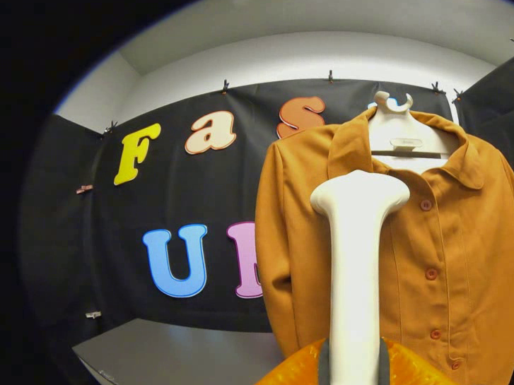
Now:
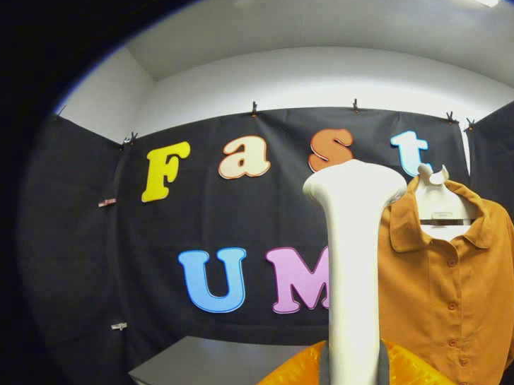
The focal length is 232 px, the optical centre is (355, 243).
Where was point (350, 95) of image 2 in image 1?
[326, 68]
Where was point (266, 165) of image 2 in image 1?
[231, 137]
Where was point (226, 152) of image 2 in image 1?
[194, 129]
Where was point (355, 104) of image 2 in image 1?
[330, 76]
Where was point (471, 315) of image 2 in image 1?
[463, 290]
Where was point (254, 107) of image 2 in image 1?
[226, 85]
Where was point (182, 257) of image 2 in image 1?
[146, 237]
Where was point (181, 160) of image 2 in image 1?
[151, 140]
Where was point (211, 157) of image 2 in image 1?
[179, 134]
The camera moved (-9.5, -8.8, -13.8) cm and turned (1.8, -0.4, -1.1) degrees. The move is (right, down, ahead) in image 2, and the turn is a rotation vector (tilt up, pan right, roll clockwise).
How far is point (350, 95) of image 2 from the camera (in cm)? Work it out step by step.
Same point in image 1: (326, 68)
Lens distortion: too large to triangulate
Estimated depth ~ 100.7 cm
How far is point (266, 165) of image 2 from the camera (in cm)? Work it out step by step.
Same point in image 1: (231, 137)
Lens distortion: too large to triangulate
Estimated depth ~ 90.4 cm
